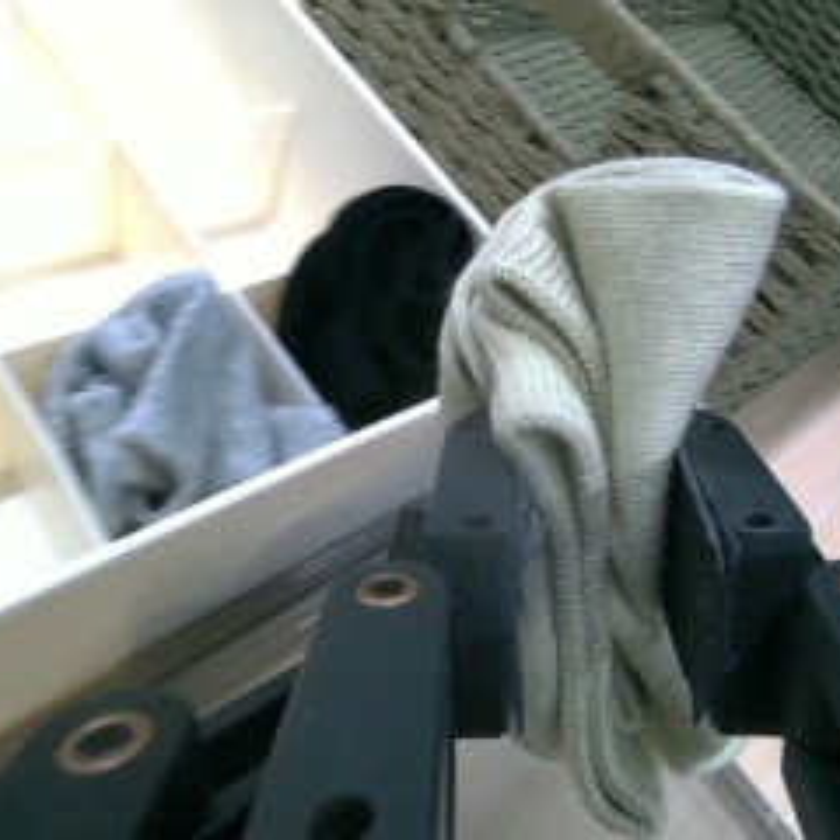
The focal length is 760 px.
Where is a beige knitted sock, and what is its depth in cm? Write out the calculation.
Pixel: (610, 281)
Edge pixels: (562, 754), (625, 162)
Apparent size = sqrt((625 - 562)^2 + (754 - 162)^2) = 595 px
Physical size: about 7.1 cm
Distance = focal length * physical size / apparent size = 760 * 7.1 / 595 = 9.1 cm
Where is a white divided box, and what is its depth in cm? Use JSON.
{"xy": [43, 148], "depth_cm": 20.2}
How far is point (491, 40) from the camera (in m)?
0.422
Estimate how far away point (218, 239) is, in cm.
26.5
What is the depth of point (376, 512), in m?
0.220
